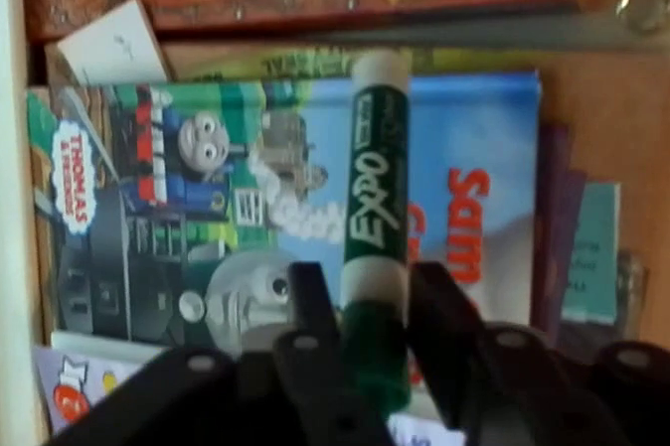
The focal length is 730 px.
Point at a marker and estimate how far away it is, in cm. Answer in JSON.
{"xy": [376, 233], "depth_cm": 17.4}
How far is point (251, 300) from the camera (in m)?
0.328
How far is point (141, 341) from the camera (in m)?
0.362
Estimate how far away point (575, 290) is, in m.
0.270
